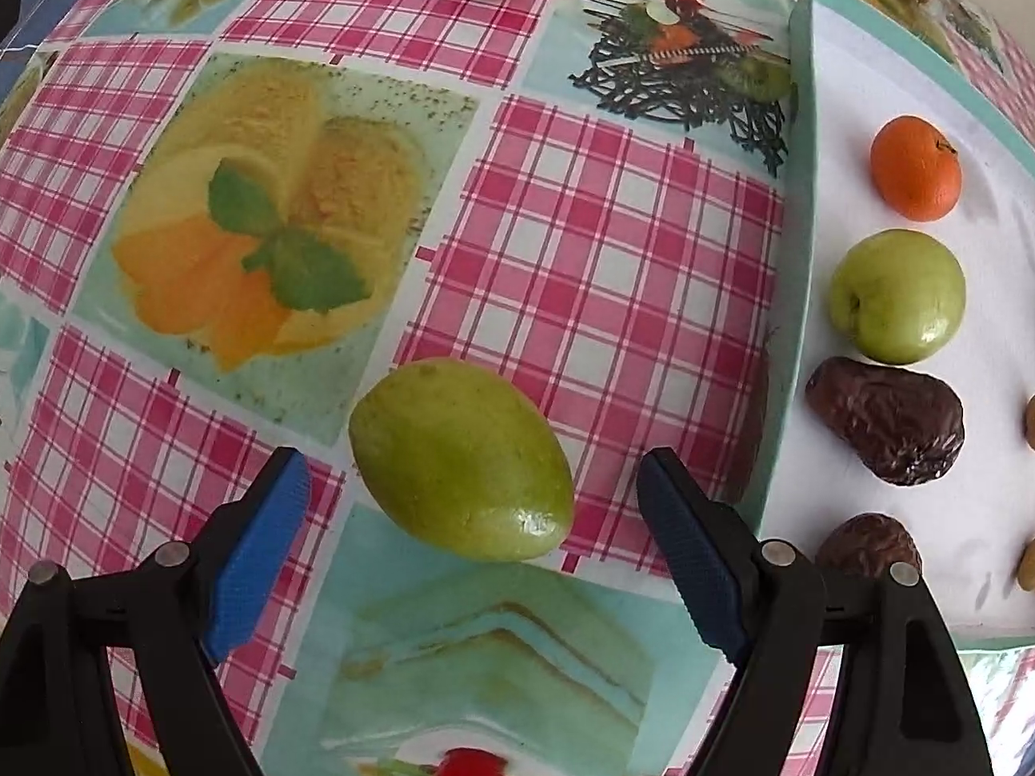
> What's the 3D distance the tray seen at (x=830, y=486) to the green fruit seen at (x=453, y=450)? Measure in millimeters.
114 mm
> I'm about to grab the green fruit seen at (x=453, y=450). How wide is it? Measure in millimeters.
37 mm
